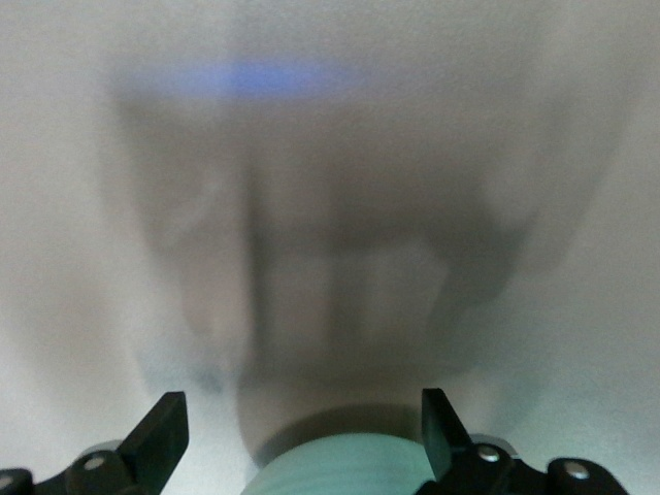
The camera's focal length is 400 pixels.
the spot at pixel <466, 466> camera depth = 3.9 in.
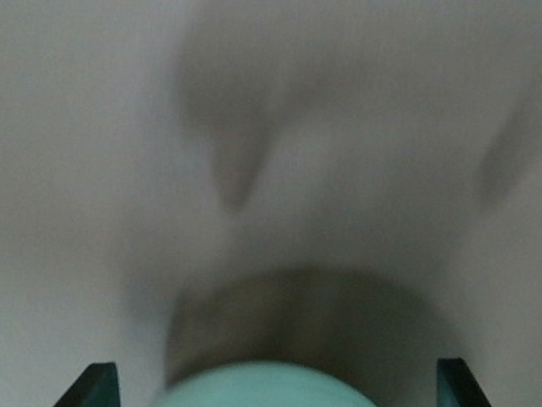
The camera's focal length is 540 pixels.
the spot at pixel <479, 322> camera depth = 8.5 in.
